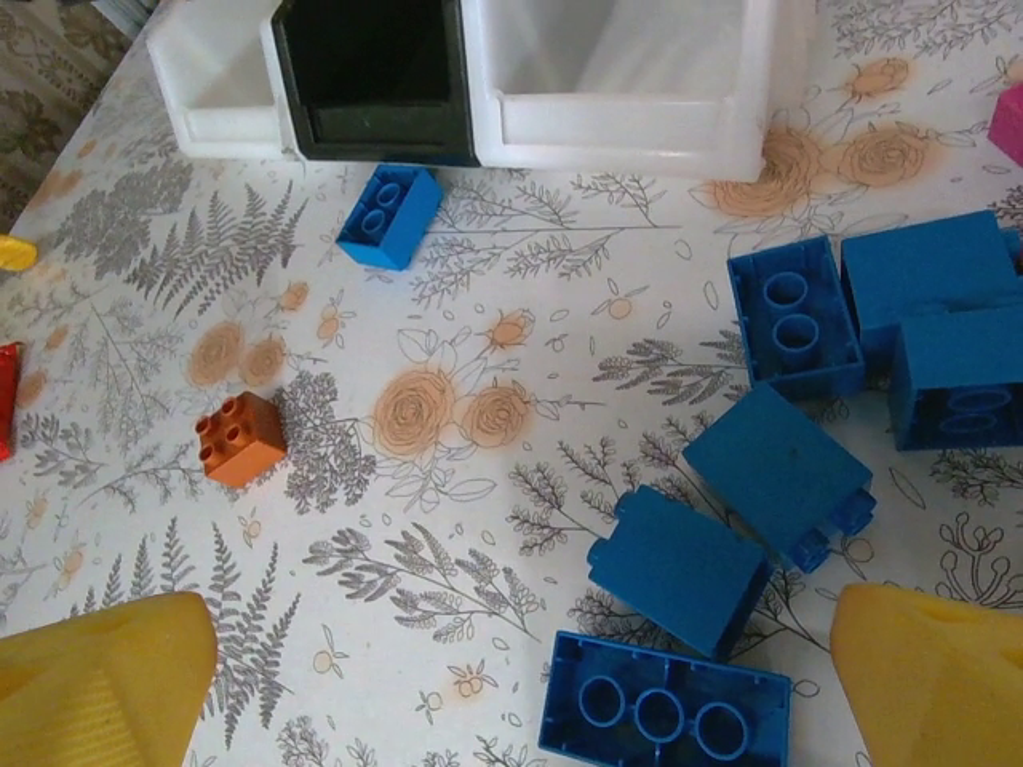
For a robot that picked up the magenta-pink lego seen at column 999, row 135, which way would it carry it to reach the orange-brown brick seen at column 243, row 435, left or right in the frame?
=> left
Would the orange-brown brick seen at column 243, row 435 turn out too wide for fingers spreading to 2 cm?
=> yes
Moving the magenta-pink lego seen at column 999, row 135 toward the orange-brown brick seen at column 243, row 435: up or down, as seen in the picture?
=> down
